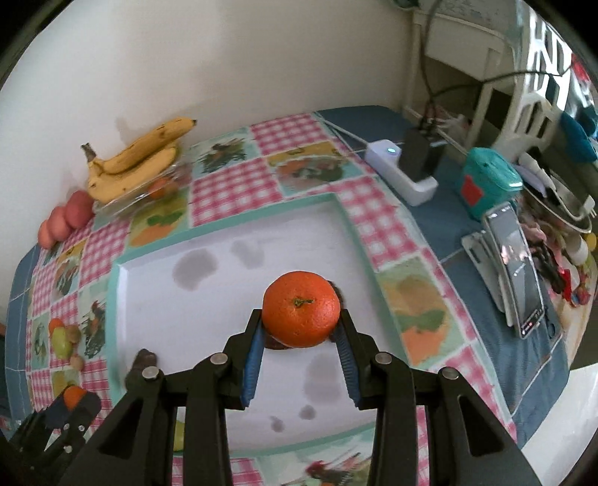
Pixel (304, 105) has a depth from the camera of 42 centimetres.
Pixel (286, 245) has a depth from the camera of 26 centimetres.
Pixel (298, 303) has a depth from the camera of 10 centimetres.
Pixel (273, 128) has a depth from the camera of 39 centimetres.
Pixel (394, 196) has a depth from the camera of 28 centimetres.
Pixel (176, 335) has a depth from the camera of 21 centimetres.
